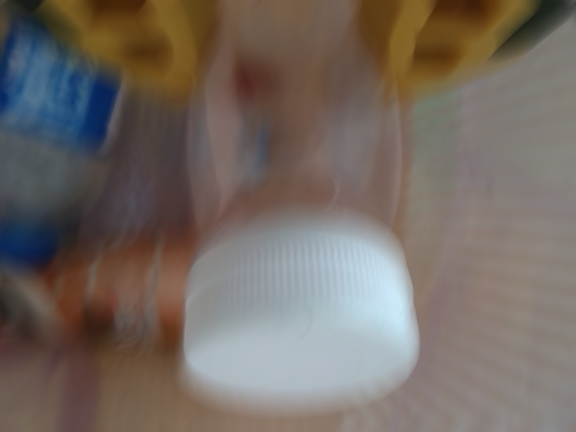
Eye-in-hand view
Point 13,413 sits 135 millimeters from the camera.
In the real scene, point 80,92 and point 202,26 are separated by 139 millimeters, point to point.
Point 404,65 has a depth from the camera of 70 millimeters.
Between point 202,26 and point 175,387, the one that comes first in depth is point 202,26.
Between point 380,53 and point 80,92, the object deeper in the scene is point 80,92.
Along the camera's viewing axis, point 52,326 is 176 millimeters out.
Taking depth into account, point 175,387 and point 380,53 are 160 millimeters apart.
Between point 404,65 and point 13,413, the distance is 178 millimeters.
